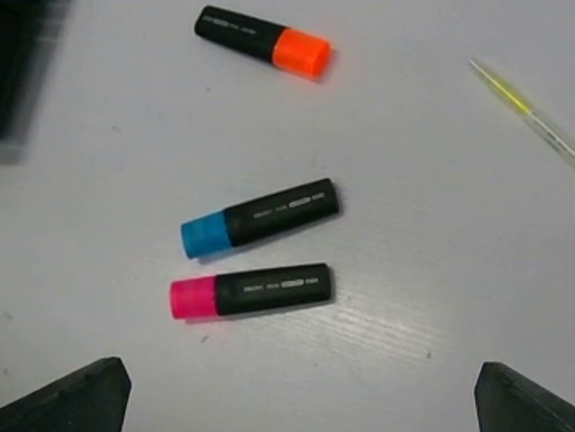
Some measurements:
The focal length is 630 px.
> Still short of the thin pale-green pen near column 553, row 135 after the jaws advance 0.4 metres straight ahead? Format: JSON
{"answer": false}
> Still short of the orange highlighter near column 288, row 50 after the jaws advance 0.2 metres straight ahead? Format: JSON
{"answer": true}
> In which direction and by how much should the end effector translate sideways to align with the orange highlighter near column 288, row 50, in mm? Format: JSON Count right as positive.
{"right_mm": -19}
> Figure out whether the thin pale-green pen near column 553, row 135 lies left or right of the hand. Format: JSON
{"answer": "right"}
